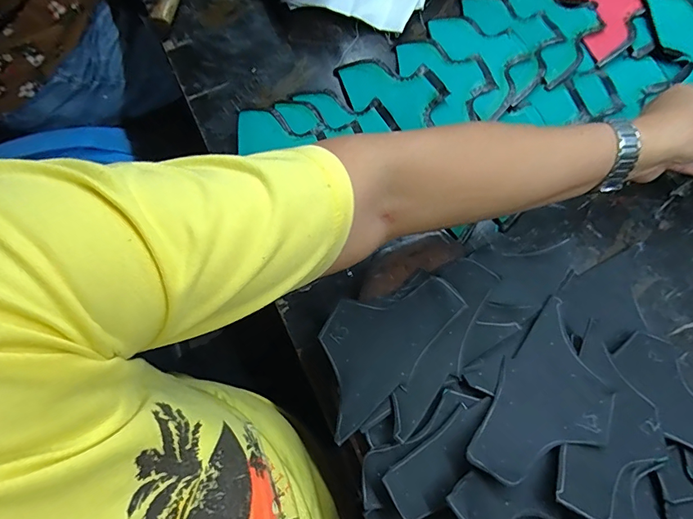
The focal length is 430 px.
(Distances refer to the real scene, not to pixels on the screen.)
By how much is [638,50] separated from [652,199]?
16.3cm

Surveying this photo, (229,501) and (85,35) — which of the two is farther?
(85,35)

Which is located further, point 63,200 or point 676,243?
point 676,243

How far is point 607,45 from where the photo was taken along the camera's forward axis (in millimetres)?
452

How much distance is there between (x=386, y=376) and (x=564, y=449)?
0.135 m

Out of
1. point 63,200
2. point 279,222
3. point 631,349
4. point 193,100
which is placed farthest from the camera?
point 193,100

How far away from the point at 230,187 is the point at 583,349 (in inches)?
11.72

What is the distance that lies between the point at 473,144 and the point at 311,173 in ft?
0.387

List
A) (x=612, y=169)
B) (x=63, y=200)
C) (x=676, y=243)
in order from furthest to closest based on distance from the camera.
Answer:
(x=676, y=243) → (x=612, y=169) → (x=63, y=200)

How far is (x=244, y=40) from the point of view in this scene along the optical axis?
1.680ft

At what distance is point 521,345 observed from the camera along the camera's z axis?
1.109 feet

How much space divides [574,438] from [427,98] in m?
0.327

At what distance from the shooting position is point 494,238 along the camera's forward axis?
16.24 inches

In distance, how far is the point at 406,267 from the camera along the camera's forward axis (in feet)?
1.278

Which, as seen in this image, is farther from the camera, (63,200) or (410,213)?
(410,213)

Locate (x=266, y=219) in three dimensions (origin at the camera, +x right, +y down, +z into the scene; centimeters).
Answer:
(-3.9, -2.0, 21.1)

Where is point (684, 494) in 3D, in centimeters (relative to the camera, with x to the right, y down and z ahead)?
(25.6, 17.9, 32.5)

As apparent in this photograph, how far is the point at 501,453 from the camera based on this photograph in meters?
0.300

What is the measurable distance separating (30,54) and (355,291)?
2.081ft

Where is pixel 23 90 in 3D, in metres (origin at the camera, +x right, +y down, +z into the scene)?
(-0.493, -0.259, 0.655)

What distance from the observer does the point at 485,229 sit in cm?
41.4

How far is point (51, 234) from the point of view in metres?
0.152

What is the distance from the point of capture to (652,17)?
1.486 feet
